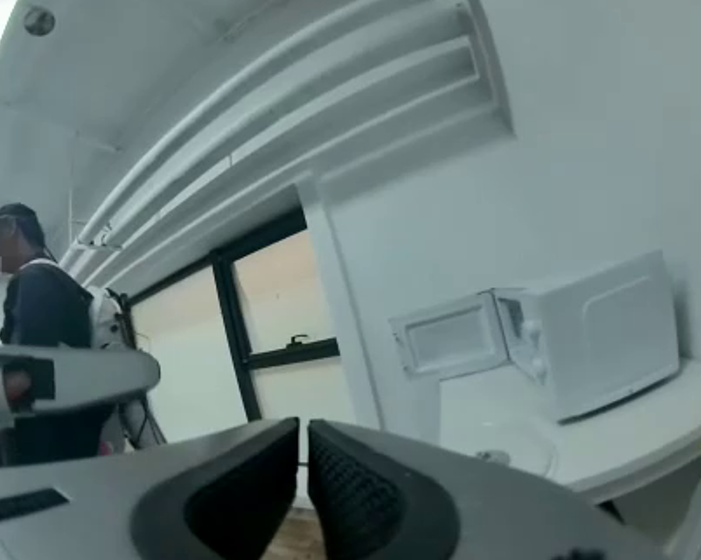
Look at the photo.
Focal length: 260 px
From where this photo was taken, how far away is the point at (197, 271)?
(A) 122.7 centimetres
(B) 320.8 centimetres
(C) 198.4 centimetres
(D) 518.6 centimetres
C

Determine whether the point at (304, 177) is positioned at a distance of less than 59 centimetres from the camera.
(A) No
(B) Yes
A

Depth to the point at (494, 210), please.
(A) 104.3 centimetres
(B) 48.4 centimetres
A

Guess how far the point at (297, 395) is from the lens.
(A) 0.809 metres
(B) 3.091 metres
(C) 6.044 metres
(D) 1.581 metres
D

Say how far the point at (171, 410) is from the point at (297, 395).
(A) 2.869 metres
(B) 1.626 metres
B

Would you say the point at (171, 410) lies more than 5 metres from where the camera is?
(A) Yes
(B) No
B

